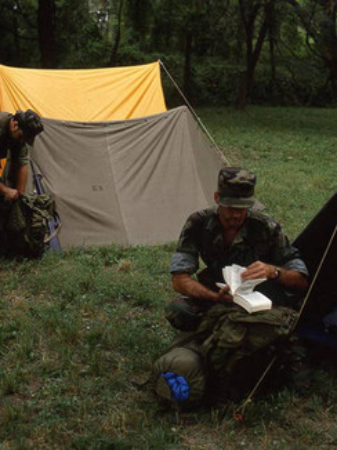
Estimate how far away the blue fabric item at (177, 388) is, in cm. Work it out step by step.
Opposite edges: (169, 371), (183, 402)
Real size: about 17.5 cm
Apparent size = sqrt((183 - 169)^2 + (402 - 371)^2) = 34 px
Focal length: about 620 px
Distance = focal length * real size / apparent size = 620 * 17.5 / 34 = 319.1 cm
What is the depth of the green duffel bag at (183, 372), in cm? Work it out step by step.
Opposite edges: (179, 346), (179, 404)
Real size: about 31.0 cm
Apparent size = 404 - 346 = 58 px
Distance = focal length * real size / apparent size = 620 * 31.0 / 58 = 331.4 cm
